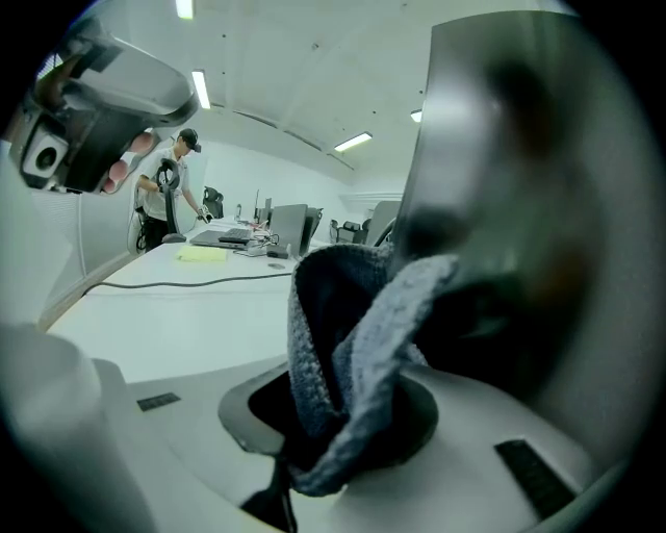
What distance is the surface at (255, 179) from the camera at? 11.7ft
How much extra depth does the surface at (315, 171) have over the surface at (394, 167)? 2.7ft
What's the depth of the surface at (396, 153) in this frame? 10.6ft
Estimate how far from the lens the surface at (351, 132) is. 10.2ft
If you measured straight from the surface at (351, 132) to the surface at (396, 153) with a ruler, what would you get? 4.1ft
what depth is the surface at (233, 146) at 9.8ft
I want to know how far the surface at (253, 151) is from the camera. 10.8ft
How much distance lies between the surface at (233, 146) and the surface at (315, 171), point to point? 7.9ft
